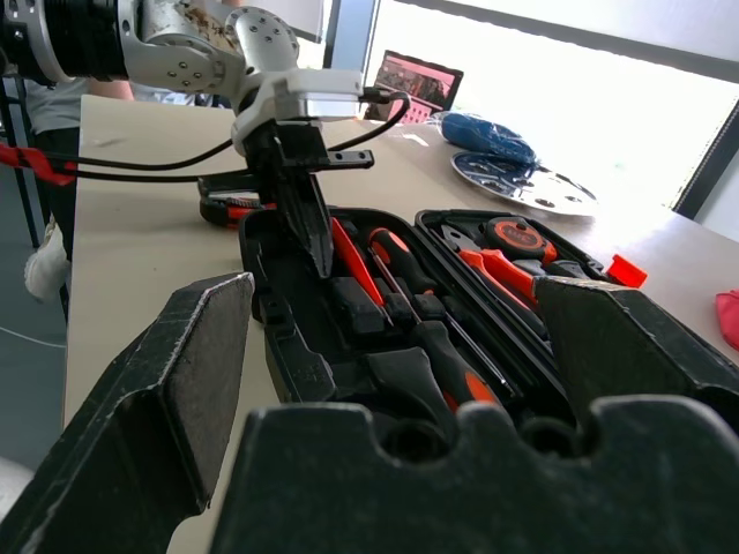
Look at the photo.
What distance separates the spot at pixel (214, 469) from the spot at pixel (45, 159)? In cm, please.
33.6cm.
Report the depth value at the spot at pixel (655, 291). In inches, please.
17.6in.
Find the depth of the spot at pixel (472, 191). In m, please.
0.575m.
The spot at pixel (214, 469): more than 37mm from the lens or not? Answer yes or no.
Yes.
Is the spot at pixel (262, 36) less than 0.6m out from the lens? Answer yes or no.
Yes.
